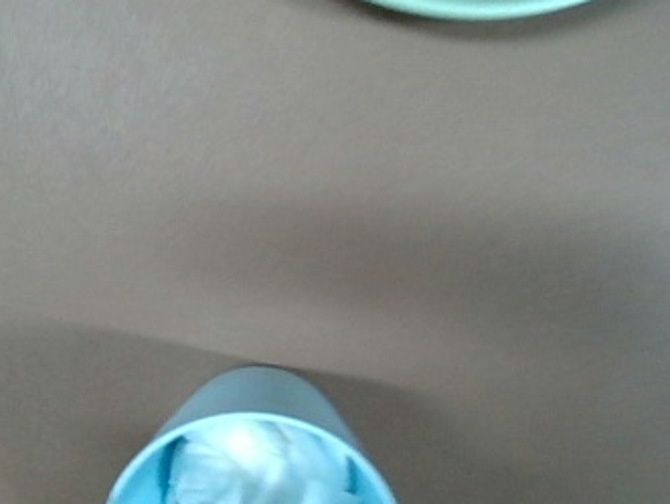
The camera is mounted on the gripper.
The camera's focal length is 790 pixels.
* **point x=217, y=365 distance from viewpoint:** 26.7 centimetres
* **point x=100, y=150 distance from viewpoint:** 25.5 centimetres
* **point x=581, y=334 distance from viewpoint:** 27.5 centimetres
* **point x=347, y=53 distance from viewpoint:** 25.8 centimetres
